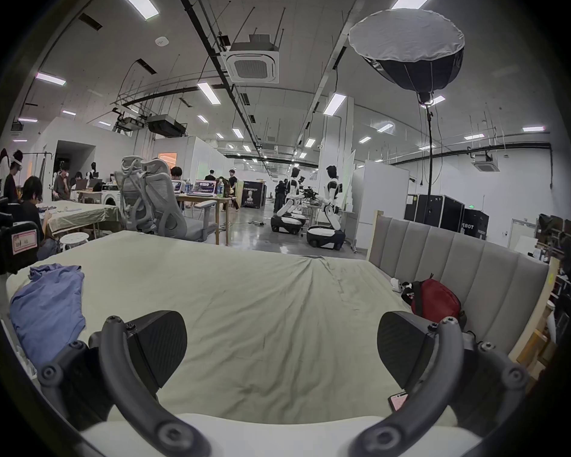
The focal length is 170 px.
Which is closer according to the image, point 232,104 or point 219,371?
point 219,371

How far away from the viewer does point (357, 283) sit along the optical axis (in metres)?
0.805

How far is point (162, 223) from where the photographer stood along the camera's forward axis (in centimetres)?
115.3

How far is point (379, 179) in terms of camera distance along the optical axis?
2.868 meters

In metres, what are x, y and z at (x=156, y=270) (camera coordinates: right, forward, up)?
(-0.581, 0.621, -0.191)

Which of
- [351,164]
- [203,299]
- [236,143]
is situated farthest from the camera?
[236,143]

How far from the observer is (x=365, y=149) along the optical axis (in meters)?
6.571

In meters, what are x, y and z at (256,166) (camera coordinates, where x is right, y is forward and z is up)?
(-1.344, 7.513, 2.834)

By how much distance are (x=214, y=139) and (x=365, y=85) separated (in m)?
6.664

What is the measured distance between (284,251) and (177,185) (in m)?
1.935

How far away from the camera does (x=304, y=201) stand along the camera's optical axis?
405.7 cm

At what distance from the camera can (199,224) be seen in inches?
58.10

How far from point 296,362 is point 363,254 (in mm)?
3014

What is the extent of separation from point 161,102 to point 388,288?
8.909 meters

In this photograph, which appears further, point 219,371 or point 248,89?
point 248,89

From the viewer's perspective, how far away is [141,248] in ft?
2.603

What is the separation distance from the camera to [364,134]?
6.187 m

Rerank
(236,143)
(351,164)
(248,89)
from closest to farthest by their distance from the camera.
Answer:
(351,164) < (248,89) < (236,143)

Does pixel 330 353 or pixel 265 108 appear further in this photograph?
pixel 265 108

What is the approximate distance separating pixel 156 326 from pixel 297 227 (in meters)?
3.903

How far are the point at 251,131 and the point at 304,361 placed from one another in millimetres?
8602

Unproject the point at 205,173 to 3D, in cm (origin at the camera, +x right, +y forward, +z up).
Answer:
(-343.0, 665.8, 236.7)

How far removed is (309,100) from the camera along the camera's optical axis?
5.300 m
